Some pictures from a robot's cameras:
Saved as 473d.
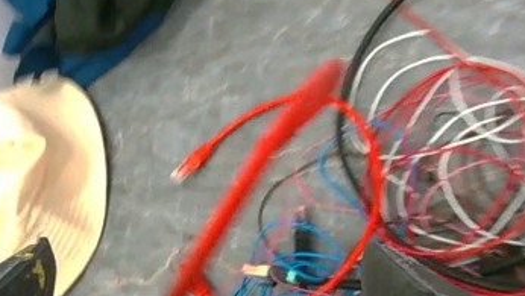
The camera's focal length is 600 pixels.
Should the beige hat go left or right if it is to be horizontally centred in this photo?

Right.

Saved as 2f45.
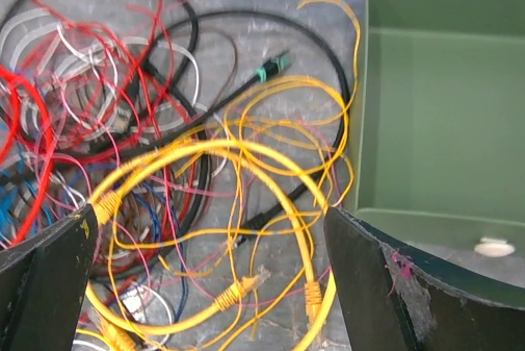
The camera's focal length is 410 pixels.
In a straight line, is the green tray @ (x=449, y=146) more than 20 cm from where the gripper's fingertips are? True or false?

True.

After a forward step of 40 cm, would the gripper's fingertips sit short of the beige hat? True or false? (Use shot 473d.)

False.

